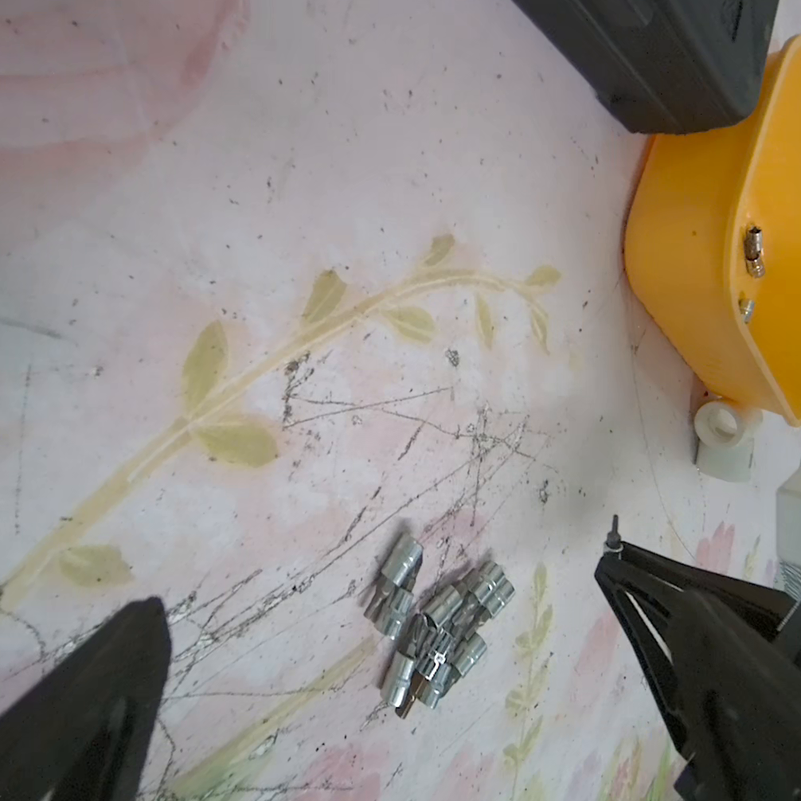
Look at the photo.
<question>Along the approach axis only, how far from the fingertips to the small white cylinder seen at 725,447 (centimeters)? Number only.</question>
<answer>25.8</answer>
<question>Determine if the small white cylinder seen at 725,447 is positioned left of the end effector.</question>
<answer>No.</answer>
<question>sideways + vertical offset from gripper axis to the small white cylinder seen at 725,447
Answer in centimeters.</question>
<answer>right 23.0, down 17.0</answer>
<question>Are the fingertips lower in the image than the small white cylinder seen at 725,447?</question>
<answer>Yes.</answer>
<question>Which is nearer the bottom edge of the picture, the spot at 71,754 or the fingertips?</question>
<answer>The spot at 71,754.</answer>
